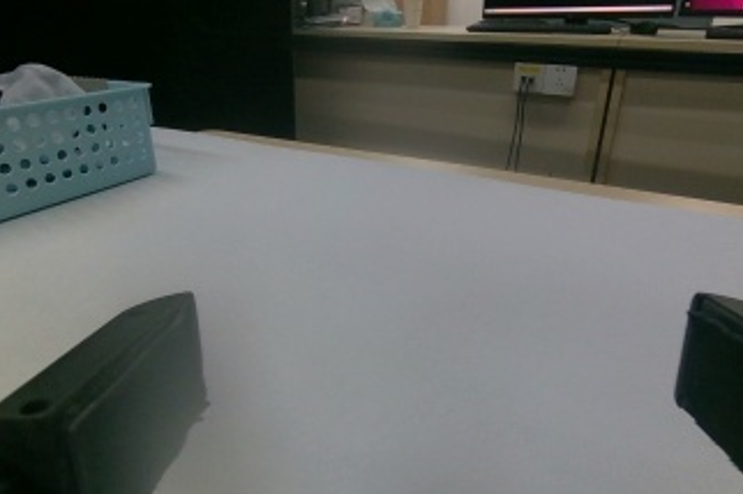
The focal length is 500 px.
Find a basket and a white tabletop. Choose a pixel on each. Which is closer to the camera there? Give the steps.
Basket: pixel (24, 144), depth ≈ 38.2 cm
White tabletop: pixel (425, 287), depth ≈ 29.9 cm
Compare the depths: 29.9 < 38.2
Closer to the camera: white tabletop
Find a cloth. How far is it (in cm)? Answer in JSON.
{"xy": [35, 79], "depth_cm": 47.4}
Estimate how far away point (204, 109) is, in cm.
125.5
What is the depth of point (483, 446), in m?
0.192
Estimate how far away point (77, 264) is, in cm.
32.3
